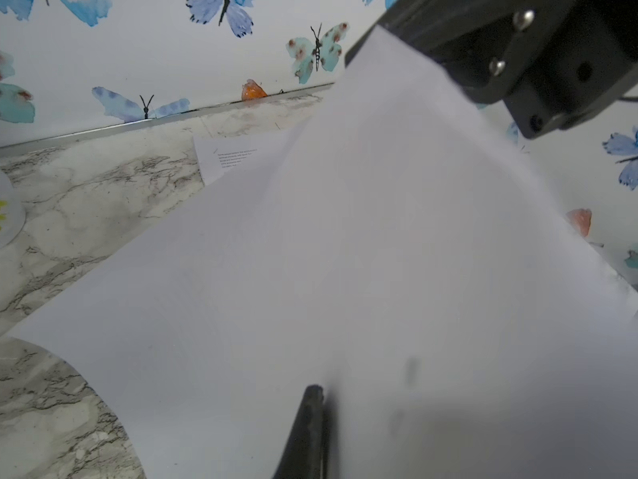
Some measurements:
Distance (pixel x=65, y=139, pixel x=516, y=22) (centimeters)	56
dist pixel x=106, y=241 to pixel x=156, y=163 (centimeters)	14
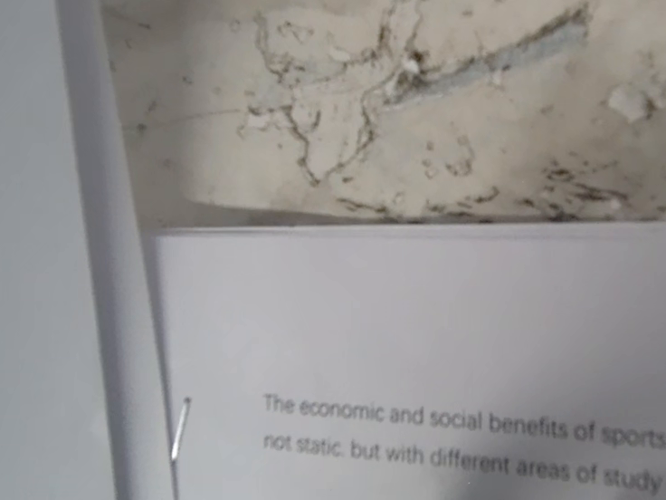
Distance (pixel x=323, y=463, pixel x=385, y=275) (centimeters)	3
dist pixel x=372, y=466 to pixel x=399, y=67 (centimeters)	6
